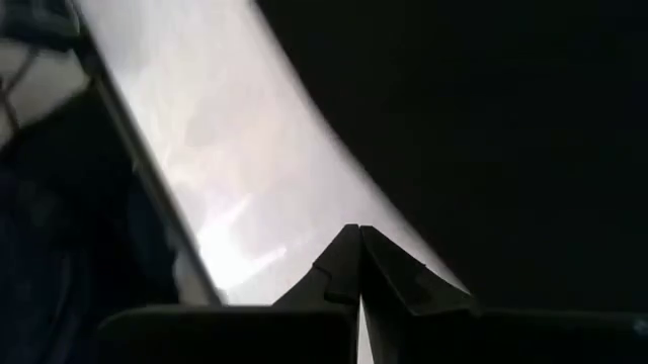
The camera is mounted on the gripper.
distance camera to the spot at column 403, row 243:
172 millimeters
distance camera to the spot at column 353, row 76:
178 millimeters
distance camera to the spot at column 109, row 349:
35 millimeters
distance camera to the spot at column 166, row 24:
228 millimeters
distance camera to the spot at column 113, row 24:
247 millimeters
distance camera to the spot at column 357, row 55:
177 millimeters
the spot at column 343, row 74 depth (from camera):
181 millimeters
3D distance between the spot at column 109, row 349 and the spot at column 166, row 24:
248 millimeters
